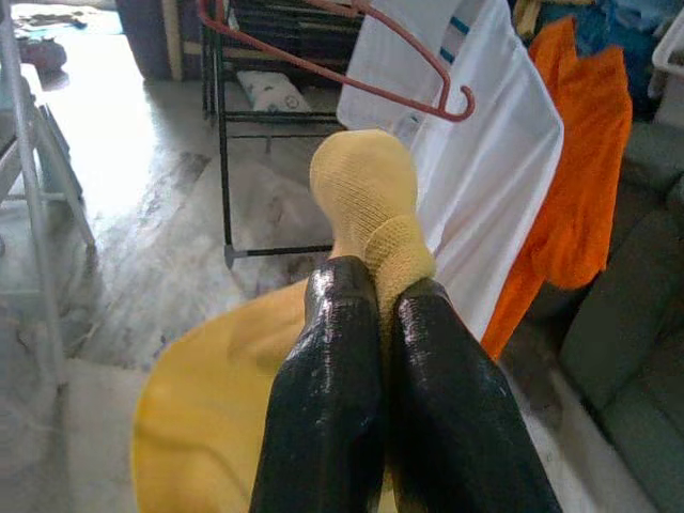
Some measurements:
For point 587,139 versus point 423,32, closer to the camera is point 587,139.
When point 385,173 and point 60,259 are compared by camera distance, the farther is point 60,259.
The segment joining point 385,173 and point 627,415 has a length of 95.9 cm.
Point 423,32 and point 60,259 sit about 94.5 cm from each other.
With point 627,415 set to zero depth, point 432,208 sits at -20.6 cm.
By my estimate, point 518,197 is 52.4 cm from the camera.
